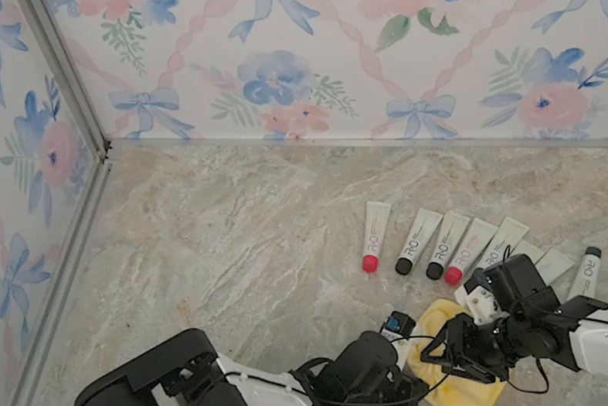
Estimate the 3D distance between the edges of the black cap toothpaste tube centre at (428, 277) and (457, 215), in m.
0.147
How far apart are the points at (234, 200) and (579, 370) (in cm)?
71.1
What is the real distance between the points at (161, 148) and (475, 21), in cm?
68.5
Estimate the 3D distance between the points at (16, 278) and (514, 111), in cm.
99.1
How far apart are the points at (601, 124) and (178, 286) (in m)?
0.927
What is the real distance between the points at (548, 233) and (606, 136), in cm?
32.6
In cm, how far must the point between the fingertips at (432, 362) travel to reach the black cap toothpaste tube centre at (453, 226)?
30.1
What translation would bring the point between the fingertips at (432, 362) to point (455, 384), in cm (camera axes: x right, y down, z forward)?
3.5, 3.4, 0.0
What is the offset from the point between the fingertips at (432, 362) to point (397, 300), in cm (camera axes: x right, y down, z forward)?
-4.0, -7.1, 13.2
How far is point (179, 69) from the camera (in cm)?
112.5
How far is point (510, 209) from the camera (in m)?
1.130
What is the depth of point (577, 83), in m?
1.154
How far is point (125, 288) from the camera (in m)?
1.012
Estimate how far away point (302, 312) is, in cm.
98.8
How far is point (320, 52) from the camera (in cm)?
110.2
